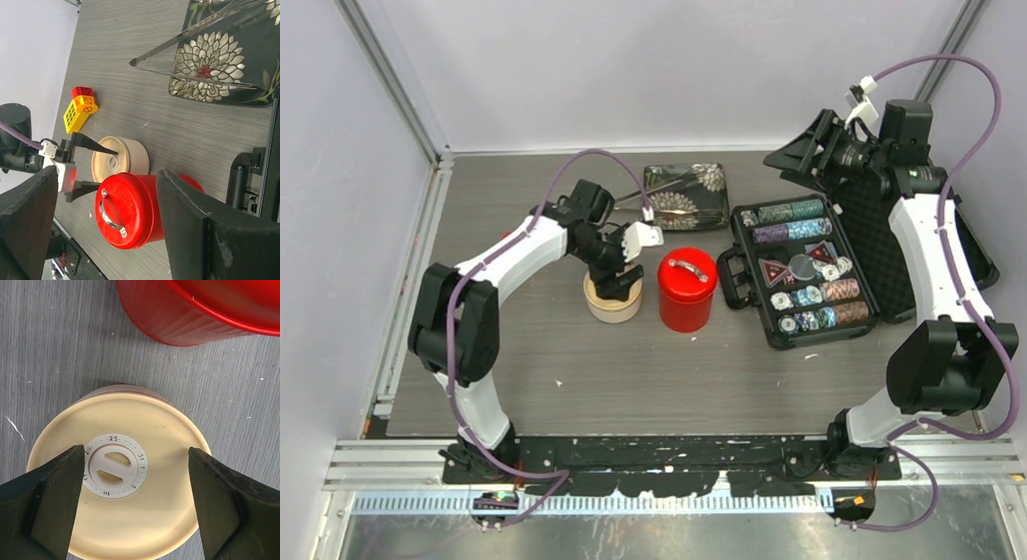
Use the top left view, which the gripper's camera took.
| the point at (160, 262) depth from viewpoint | 0.49 metres. |
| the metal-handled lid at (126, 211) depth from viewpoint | 0.34 metres. |
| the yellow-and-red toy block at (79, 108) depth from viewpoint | 0.67 metres. |
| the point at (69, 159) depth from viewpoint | 0.40 metres. |
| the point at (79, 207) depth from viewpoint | 0.71 metres. |
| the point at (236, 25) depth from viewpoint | 0.42 metres. |
